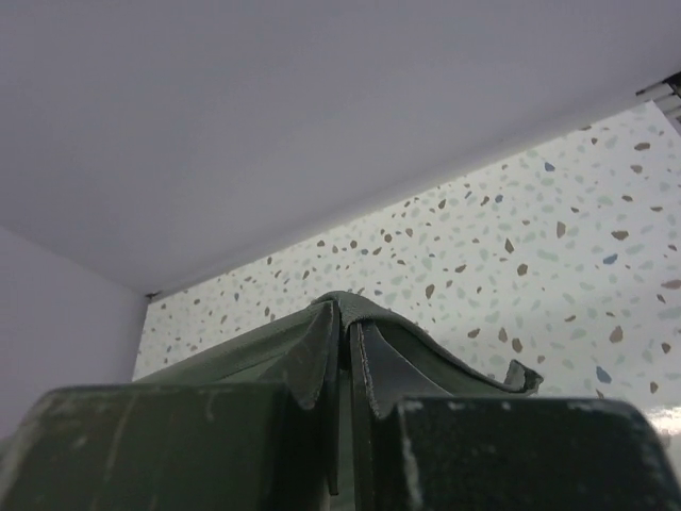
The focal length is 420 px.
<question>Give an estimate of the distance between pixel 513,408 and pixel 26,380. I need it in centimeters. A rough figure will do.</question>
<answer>About 99cm.</answer>
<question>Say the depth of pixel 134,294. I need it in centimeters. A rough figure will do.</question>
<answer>Around 104cm.</answer>
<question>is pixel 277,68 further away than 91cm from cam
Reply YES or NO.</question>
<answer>NO</answer>
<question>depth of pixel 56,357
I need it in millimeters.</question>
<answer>834mm from the camera.</answer>
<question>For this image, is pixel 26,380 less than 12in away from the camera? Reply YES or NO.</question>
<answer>NO</answer>
